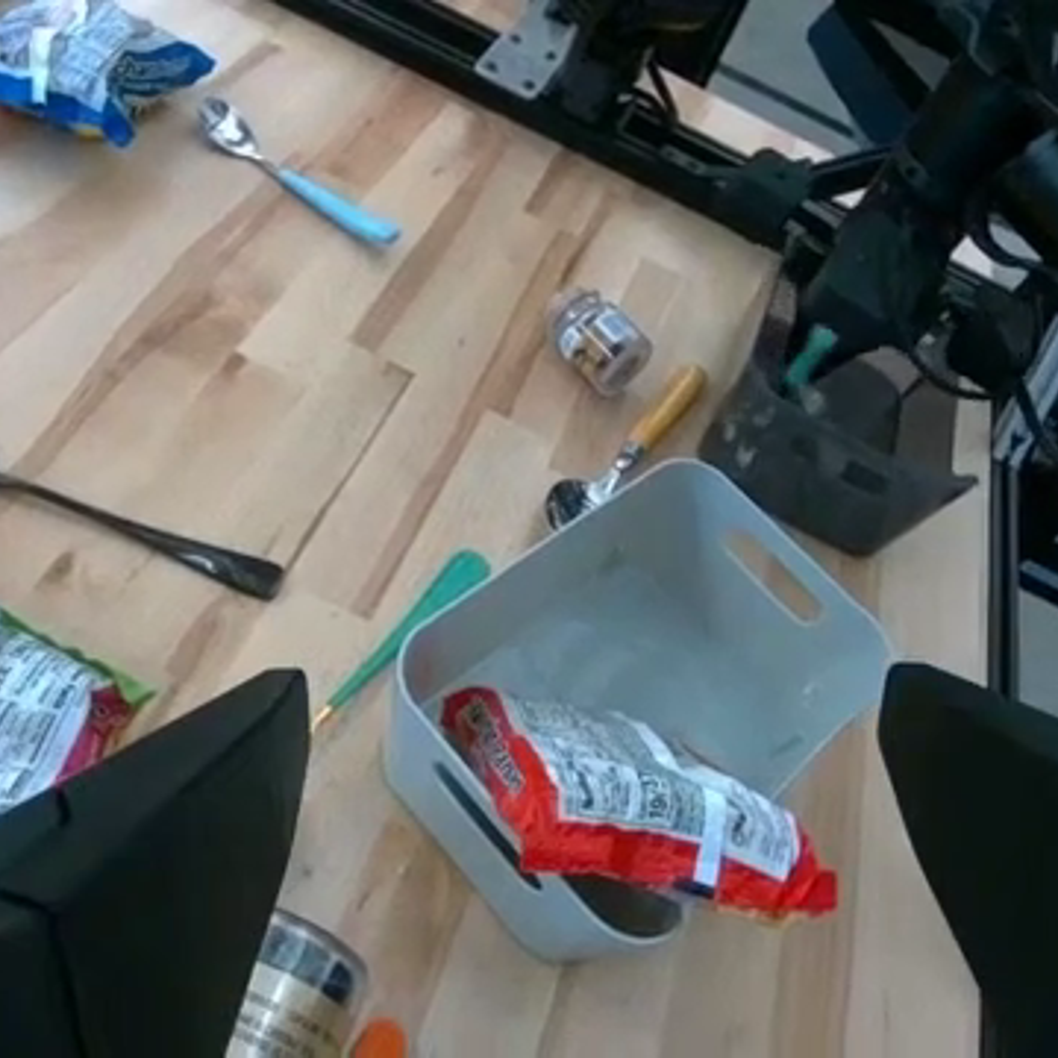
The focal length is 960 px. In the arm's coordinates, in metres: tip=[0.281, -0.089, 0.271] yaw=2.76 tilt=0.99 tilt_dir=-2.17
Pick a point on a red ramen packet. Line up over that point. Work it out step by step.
Red ramen packet: at (624, 812)
Spot straight below the gripper: (313, 1012)
Offset right in the picture ≈ 0.085 m
Offset up in the picture ≈ 0.055 m
Picture right, in the arm's axes = (cos(yaw), sin(yaw)) = (cos(2.76), sin(2.76)) = (-0.928, 0.372)
Picture up, in the arm's axes = (-sin(yaw), cos(yaw)) = (-0.372, -0.928)
Move = offset right * picture right + offset up * picture up = 0.085 * (-0.928, 0.372) + 0.055 * (-0.372, -0.928) = (-0.099, -0.019) m
Target = tip + move = (0.281, -0.089) + (-0.099, -0.019) = (0.182, -0.108) m
Length of the move = sqrt((-0.099)^2 + (-0.019)^2) = 0.101 m
Lined up before moving (within 0.02 m)? 0.101 >= 0.02, so no
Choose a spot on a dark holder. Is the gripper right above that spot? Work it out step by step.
Dark holder: at (833, 465)
Spot straight below the gripper: (313, 1012)
Offset right in the picture ≈ 0.241 m
Offset up in the picture ≈ 0.271 m
Picture right, in the arm's axes = (cos(yaw), sin(yaw)) = (cos(2.76), sin(2.76)) = (-0.928, 0.372)
Picture up, in the arm's axes = (-sin(yaw), cos(yaw)) = (-0.372, -0.928)
Move = offset right * picture right + offset up * picture up = 0.241 * (-0.928, 0.372) + 0.271 * (-0.372, -0.928) = (-0.324, -0.162) m
Target = tip + move = (0.281, -0.089) + (-0.324, -0.162) = (-0.043, -0.251) m
Length of the move = sqrt((-0.324)^2 + (-0.162)^2) = 0.362 m
Lined up (within 0.02 m)? 0.362 >= 0.02, so no
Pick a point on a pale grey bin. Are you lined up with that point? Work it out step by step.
Pale grey bin: at (630, 621)
Spot straight below the gripper: (313, 1012)
Offset right in the picture ≈ 0.141 m
Offset up in the picture ≈ 0.189 m
Picture right, in the arm's axes = (cos(yaw), sin(yaw)) = (cos(2.76), sin(2.76)) = (-0.928, 0.372)
Picture up, in the arm's axes = (-sin(yaw), cos(yaw)) = (-0.372, -0.928)
Move = offset right * picture right + offset up * picture up = 0.141 * (-0.928, 0.372) + 0.189 * (-0.372, -0.928) = (-0.201, -0.123) m
Target = tip + move = (0.281, -0.089) + (-0.201, -0.123) = (0.080, -0.212) m
Length of the move = sqrt((-0.201)^2 + (-0.123)^2) = 0.236 m
Lined up (within 0.02 m)? 0.236 >= 0.02, so no
